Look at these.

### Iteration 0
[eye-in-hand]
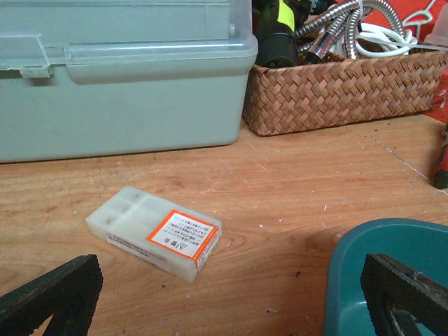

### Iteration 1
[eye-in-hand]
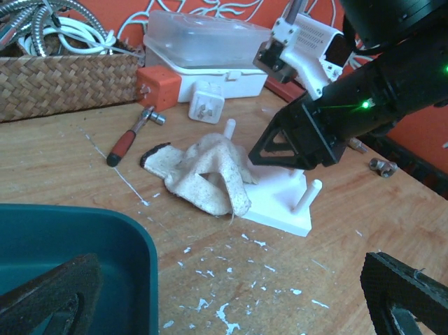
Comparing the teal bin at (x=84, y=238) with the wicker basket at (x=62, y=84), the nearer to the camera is the teal bin.

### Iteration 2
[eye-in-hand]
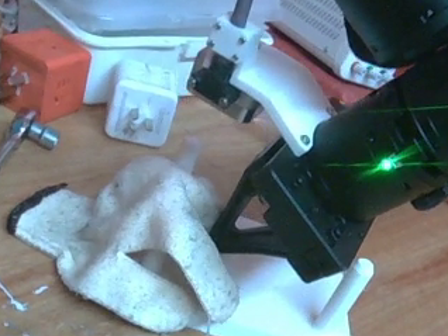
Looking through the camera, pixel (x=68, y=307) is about 32.0 centimetres away.
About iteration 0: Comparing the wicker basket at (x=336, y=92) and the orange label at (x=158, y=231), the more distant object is the wicker basket.

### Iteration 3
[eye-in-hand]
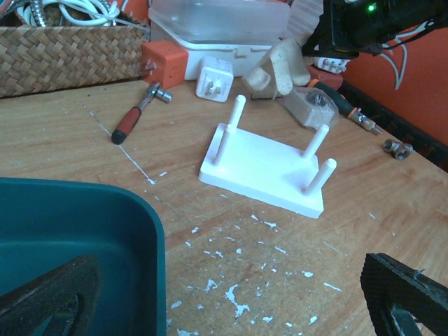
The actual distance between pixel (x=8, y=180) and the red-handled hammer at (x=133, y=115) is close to 19.3 centimetres.
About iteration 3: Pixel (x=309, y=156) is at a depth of 39.9 centimetres.

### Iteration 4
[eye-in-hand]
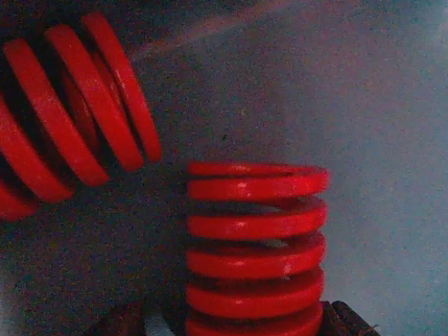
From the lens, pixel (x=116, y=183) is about 9.3 centimetres away.
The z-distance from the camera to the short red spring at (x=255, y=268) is 7.5 centimetres.
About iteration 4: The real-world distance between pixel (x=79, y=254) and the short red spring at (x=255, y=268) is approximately 4.2 centimetres.
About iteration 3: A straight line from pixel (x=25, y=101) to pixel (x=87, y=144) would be 11.3 centimetres long.
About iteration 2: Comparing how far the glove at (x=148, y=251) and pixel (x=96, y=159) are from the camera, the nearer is the glove at (x=148, y=251).
